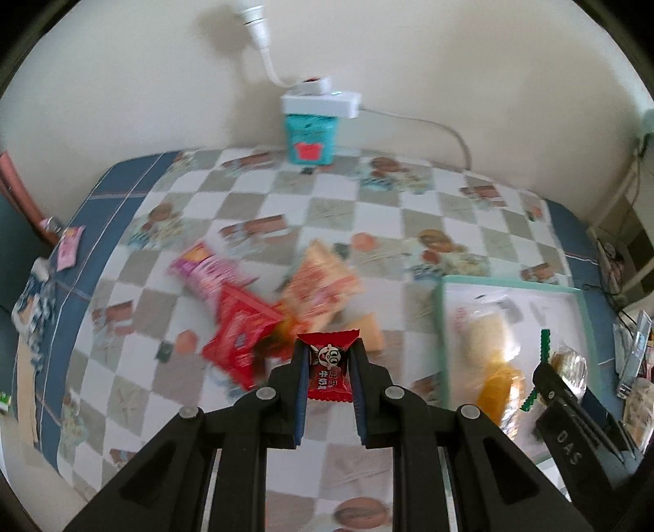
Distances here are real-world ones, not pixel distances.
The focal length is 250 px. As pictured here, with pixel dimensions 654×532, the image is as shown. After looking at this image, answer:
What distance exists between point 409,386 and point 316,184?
1.012 feet

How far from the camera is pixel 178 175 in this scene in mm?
392

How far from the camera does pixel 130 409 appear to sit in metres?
0.197

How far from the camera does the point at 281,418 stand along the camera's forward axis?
68mm

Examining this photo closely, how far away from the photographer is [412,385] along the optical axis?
8.96 inches

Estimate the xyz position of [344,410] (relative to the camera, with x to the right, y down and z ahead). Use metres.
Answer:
(0.018, 0.123, 0.216)

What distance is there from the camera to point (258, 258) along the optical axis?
0.299m

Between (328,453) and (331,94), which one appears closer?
(328,453)

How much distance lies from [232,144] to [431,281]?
0.448m

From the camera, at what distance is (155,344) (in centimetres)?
23.9

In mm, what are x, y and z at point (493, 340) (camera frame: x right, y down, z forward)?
(164, 58, 202)

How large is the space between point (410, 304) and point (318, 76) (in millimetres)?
372

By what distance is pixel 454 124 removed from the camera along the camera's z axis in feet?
1.115

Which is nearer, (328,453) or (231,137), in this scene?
(328,453)

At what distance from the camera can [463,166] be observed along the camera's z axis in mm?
410

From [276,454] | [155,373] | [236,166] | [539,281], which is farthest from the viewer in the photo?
[236,166]

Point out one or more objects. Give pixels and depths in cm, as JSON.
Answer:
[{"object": "yellow wrapped cake", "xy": [497, 364], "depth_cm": 18.6}, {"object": "small red candy packet", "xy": [329, 368], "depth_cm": 11.0}, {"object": "teal-rimmed tray", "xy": [440, 327], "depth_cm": 24.9}, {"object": "checked worktop", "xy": [286, 213], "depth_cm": 33.6}]

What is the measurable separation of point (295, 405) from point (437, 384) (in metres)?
0.210
